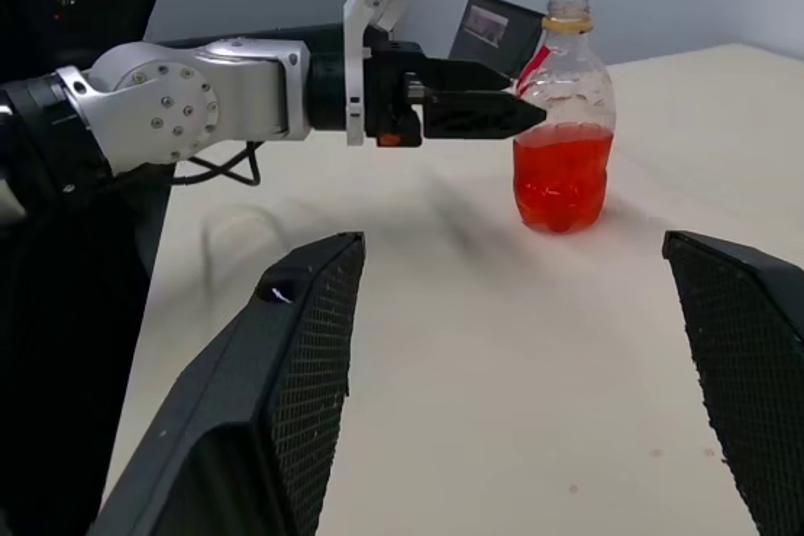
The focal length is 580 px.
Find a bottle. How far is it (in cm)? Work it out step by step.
Pixel: (561, 157)
Edges: (562, 232), (568, 2)
Apparent size = √((568 − 562)² + (232 − 2)²) = 230 px
Actual size ≈ 15.4 cm
Distance from the camera = focal length × actual size / apparent size = 580 × 15.4 / 230 = 38.8 cm
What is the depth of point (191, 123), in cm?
31.0
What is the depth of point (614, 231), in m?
0.407
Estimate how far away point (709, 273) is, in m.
0.089
